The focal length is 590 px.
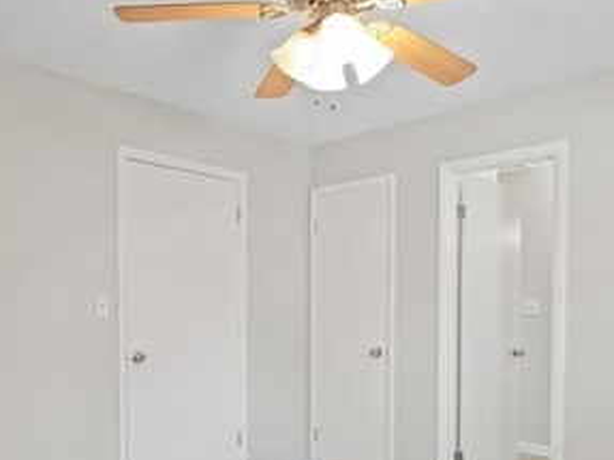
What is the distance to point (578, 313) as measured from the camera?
301cm

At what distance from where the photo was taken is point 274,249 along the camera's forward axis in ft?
13.4

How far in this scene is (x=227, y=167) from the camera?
383 cm

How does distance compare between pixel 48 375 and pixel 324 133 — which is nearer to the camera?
pixel 48 375

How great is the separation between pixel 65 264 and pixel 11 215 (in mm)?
338

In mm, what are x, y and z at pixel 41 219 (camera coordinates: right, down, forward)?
(-1308, -39, 2916)

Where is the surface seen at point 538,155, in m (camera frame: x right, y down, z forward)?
(1.21, -0.37, 3.25)

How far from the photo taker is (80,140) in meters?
3.12

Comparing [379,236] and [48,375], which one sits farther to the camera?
[379,236]

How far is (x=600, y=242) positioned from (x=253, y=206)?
6.78 feet

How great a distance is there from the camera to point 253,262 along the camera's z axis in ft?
12.9

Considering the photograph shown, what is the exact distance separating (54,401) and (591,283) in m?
2.74

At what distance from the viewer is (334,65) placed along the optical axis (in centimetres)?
186

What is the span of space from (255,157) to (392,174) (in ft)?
2.97

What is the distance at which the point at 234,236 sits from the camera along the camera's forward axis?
3.83 meters

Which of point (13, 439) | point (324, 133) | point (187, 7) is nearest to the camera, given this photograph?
point (187, 7)

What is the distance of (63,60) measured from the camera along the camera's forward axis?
2.92 meters

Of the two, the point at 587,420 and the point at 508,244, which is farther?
the point at 508,244

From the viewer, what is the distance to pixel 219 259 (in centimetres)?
373

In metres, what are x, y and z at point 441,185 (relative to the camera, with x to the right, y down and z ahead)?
(0.79, -0.24, 3.61)

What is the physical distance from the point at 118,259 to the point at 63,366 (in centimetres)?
64

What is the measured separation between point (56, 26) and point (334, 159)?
211cm

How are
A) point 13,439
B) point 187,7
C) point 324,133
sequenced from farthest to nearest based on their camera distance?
1. point 324,133
2. point 13,439
3. point 187,7
